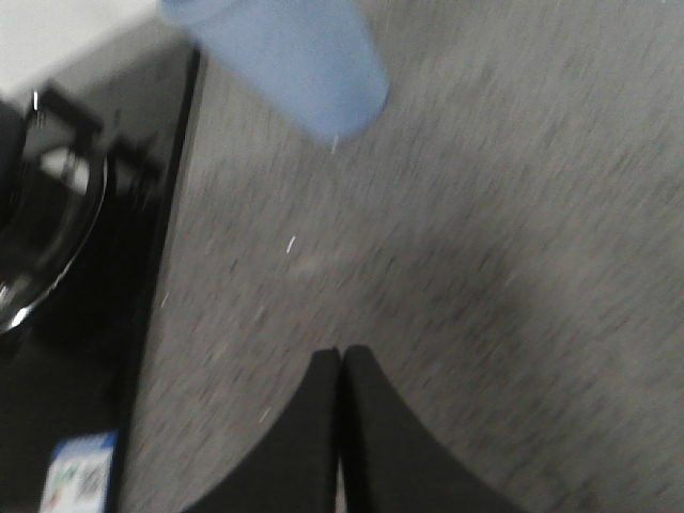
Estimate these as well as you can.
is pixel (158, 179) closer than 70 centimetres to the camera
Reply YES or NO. YES.
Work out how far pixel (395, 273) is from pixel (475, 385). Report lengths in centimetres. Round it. Approximately 6 centimetres.
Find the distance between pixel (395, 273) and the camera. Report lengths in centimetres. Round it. Estimated at 23 centimetres.
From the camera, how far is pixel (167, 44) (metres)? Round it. Maybe 0.48 metres.
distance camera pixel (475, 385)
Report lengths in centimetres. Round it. 19 centimetres.
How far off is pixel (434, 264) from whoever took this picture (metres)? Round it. About 0.22 metres from the camera.
